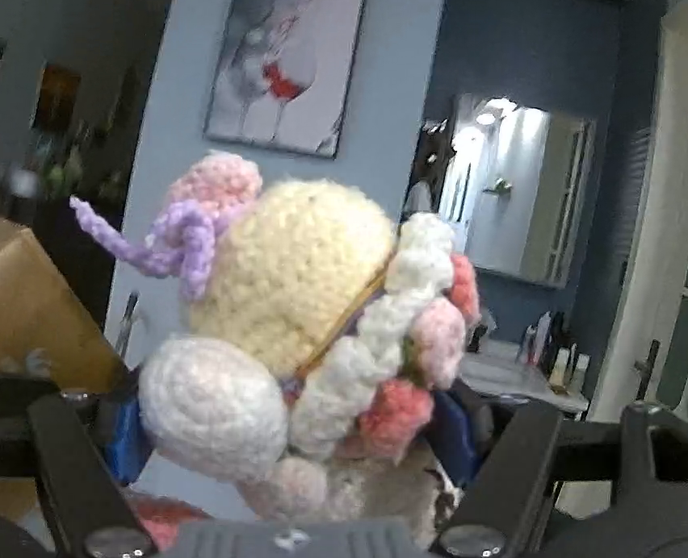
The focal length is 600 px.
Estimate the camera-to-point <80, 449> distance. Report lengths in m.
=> 0.078 meters
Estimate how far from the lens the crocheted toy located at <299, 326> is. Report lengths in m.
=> 0.113 meters
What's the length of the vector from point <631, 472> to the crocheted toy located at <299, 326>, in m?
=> 0.065 meters
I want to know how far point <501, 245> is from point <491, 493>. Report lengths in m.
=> 2.302 meters
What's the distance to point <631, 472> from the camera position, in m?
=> 0.072 meters
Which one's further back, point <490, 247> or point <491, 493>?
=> point <490, 247>
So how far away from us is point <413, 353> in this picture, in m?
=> 0.113 meters
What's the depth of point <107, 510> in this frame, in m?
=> 0.064 meters
